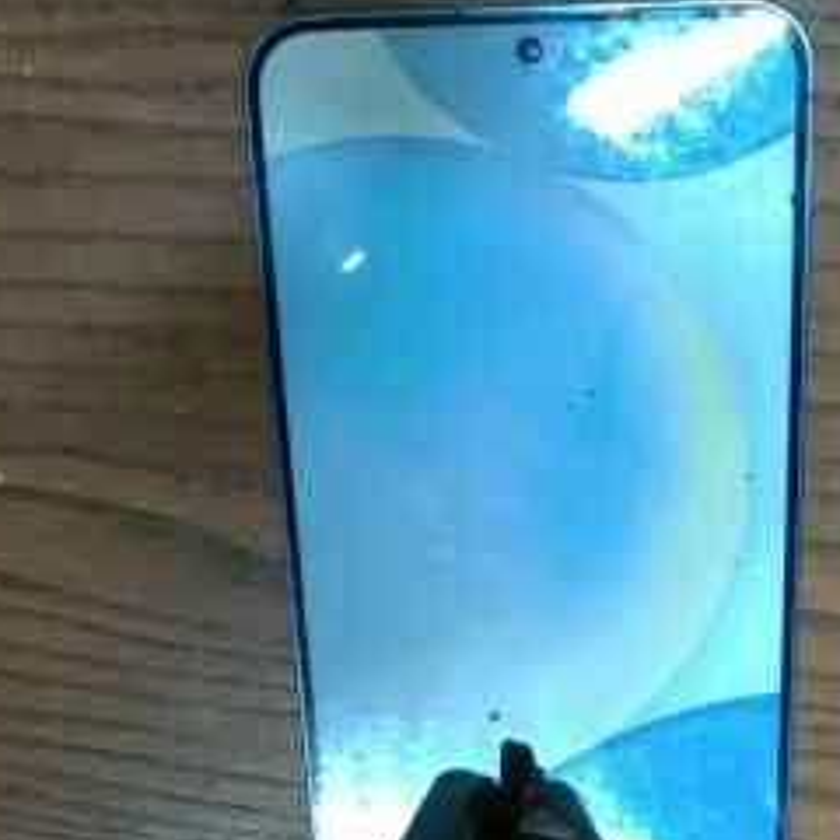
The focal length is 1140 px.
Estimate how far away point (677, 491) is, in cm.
16.4
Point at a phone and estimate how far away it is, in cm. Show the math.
Position in the image: (530, 162)
Endpoints: (285, 502), (796, 502)
Span in the image = 796 − 285 = 511 px
Real span ≈ 7.4 cm
Distance = focal length × real span ÷ span in the image = 1140 × 7.4 ÷ 511 = 16.5 cm
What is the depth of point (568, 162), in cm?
15.1
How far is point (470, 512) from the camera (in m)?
0.163
